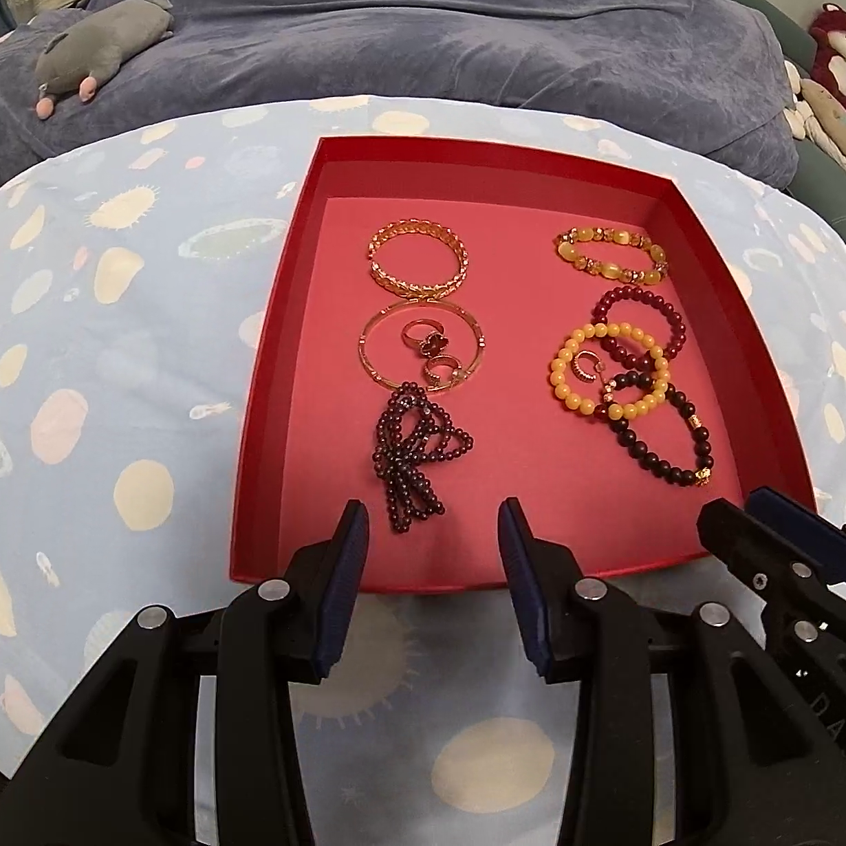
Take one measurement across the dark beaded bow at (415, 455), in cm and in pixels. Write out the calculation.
Physical size ≈ 5.5 cm
Edge pixels: (389, 518), (437, 404)
Apparent size = √((437 - 389)² + (518 - 404)²) = 124 px
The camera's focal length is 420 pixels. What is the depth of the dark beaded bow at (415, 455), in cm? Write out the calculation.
Depth = focal length × physical size / apparent size = 420 × 5.5 / 124 = 18.6 cm
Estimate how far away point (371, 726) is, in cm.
12.8
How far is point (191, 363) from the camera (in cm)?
19.1
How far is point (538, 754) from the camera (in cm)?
12.4
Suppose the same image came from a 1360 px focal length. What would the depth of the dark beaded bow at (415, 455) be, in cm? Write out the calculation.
Depth = focal length × physical size / apparent size = 1360 × 5.5 / 124 = 60.3 cm
